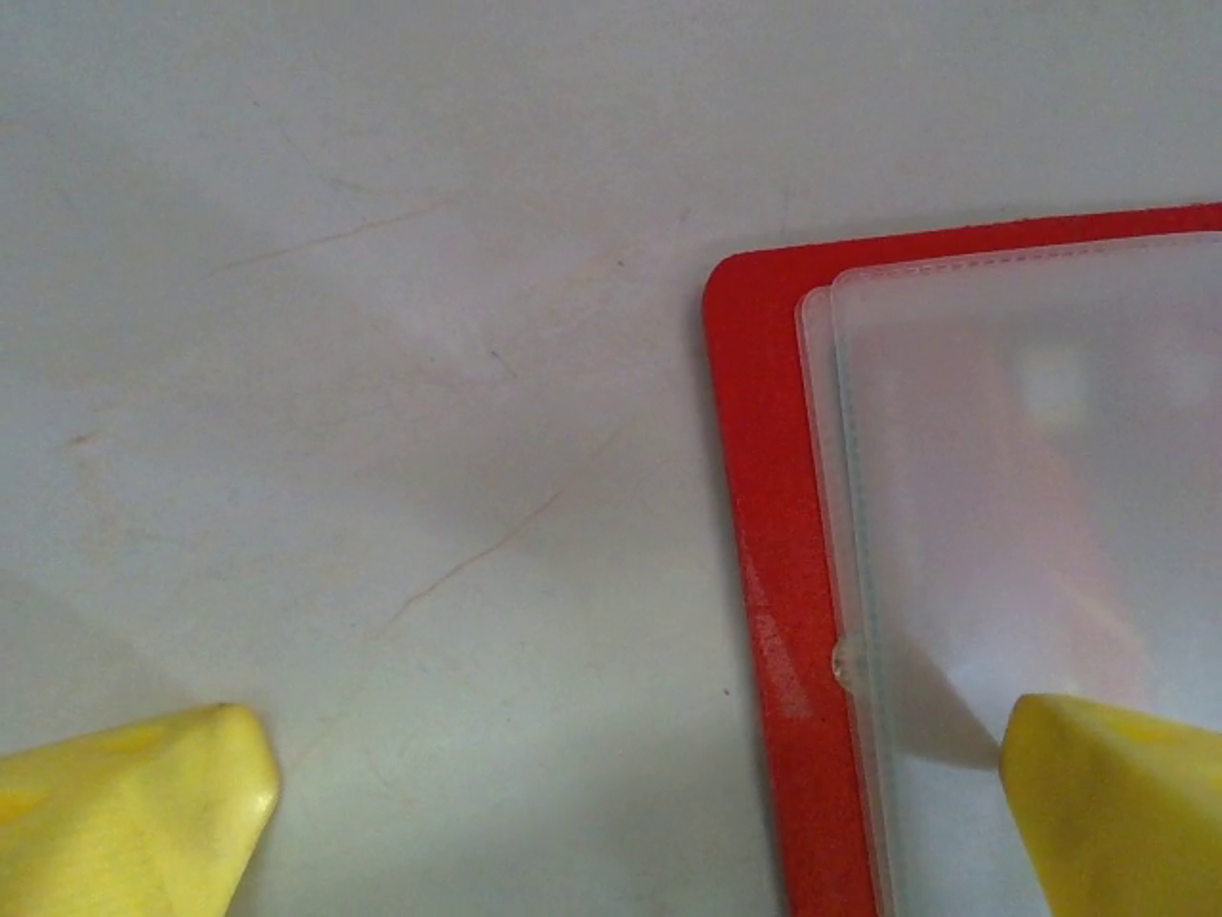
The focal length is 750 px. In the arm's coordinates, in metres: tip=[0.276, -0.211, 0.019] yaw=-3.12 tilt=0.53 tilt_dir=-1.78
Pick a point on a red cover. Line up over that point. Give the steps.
Red cover: pixel (753, 295)
Going straight down, the gripper lands at: (620, 727)
Error right in the image: about 0.018 m
Error up in the image: about 0.057 m
Image right, in the arm's axes = (cos(yaw), sin(yaw)) = (cos(-3.12), sin(-3.12)) = (-1.000, -0.022)
Image up, in the arm's axes = (-sin(yaw), cos(yaw)) = (0.022, -1.000)
Move = error right * image right + error up * image up = 0.018 * (-1.000, -0.022) + 0.057 * (0.022, -1.000) = (-0.017, -0.057) m
Goal = tip + move = (0.276, -0.211) + (-0.017, -0.057) = (0.259, -0.268) m
Distance to move = sqrt((-0.017)^2 + (-0.057)^2) = 0.059 m
Lined up before moving (within 0.02 m)? 0.059 >= 0.02, so no
